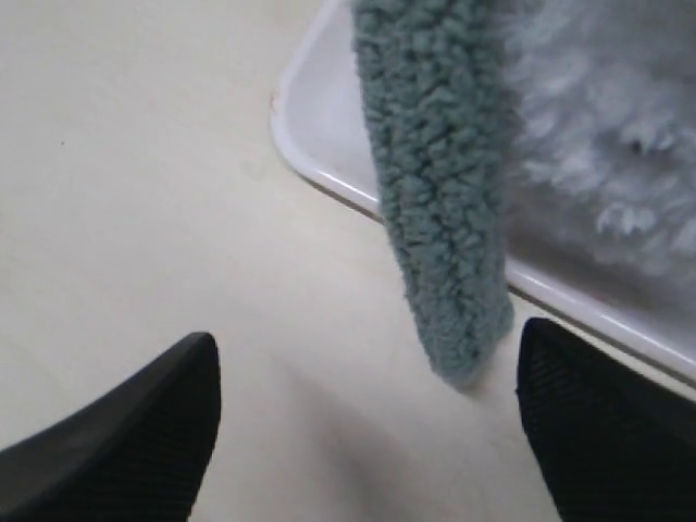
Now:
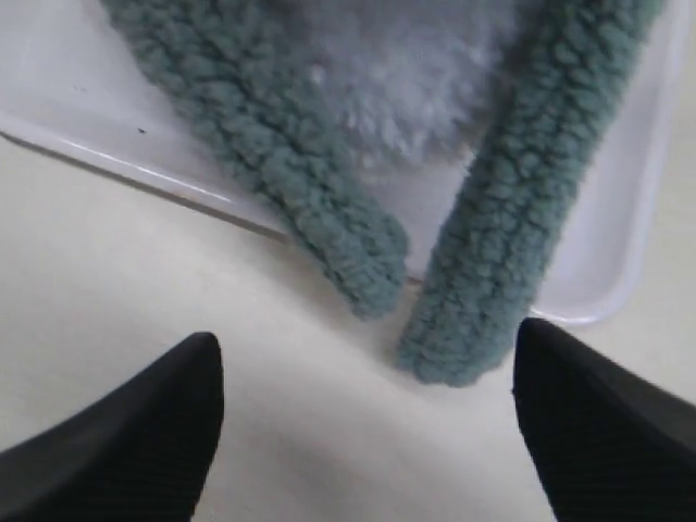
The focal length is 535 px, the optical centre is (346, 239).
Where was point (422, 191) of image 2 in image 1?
out of view
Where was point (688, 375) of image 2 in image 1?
out of view
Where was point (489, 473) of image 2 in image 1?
out of view
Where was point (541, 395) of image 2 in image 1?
on the gripper
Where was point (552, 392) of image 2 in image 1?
on the gripper
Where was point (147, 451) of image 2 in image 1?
on the gripper
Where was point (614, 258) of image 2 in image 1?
out of view
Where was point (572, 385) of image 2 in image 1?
on the gripper
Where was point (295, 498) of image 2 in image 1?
out of view
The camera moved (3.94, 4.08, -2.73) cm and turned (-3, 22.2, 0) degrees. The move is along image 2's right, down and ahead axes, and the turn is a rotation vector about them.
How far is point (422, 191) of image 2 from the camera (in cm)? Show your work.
In image 1: out of view, so can't triangulate
Estimated depth ≈ 21.8 cm
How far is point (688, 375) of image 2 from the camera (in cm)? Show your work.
In image 1: out of view, so can't triangulate
Estimated depth ≈ 21.2 cm
